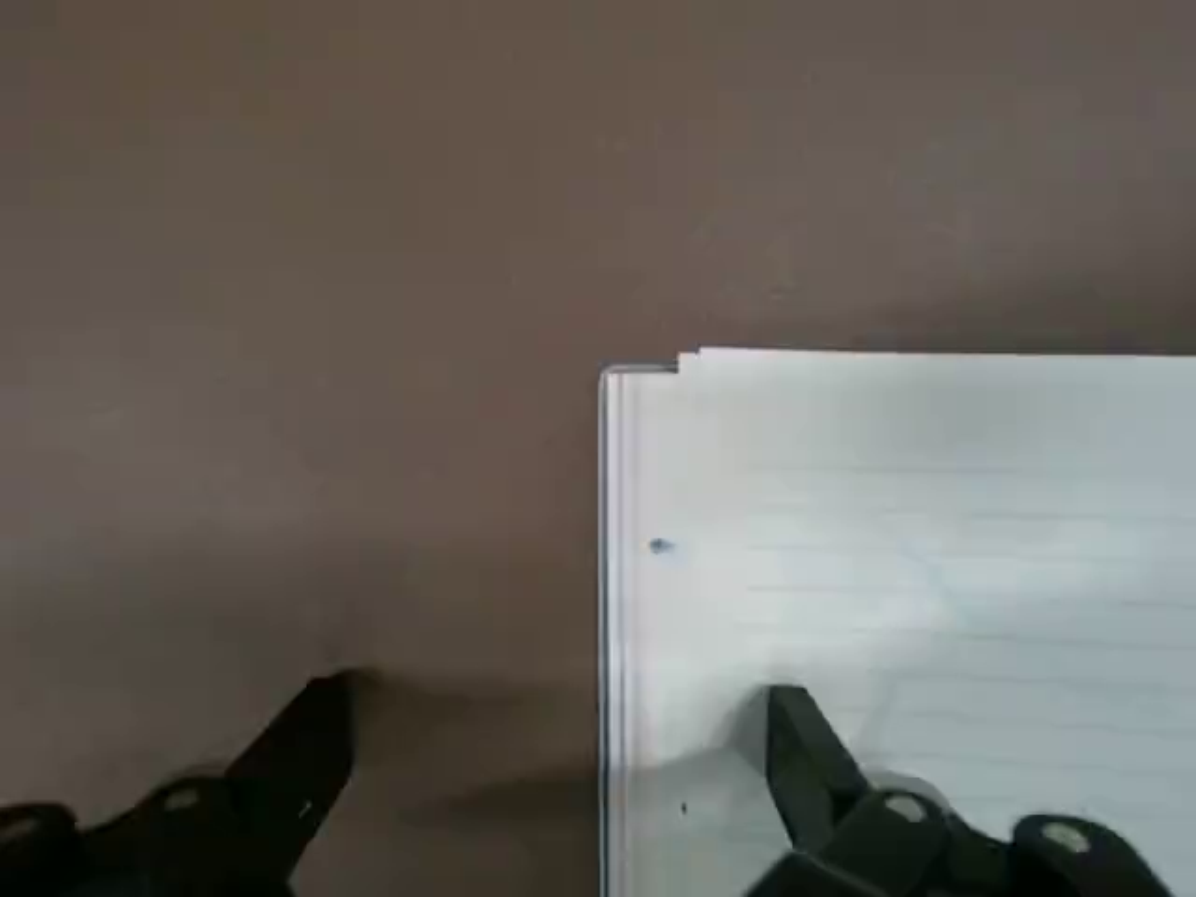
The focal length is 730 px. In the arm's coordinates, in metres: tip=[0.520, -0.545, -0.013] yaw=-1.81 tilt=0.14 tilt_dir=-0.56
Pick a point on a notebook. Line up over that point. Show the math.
Notebook: at (944, 542)
Going straight down, the gripper lands at: (563, 693)
Error right in the image ≈ 0.075 m
Error up in the image ≈ 0.034 m
Image right, in the arm's axes = (cos(yaw), sin(yaw)) = (cos(-1.81), sin(-1.81)) = (-0.237, -0.972)
Image up, in the arm's axes = (-sin(yaw), cos(yaw)) = (0.972, -0.237)
Move = error right × image right + error up × image up = 0.075 × (-0.237, -0.972) + 0.034 × (0.972, -0.237) = (0.015, -0.081) m
Target = tip + move = (0.520, -0.545) + (0.015, -0.081) = (0.535, -0.626) m
Length of the move = √(0.015² + (-0.081)²) = 0.082 m
Lined up to begin with (within 0.02 m)? 0.082 ≥ 0.02, so no
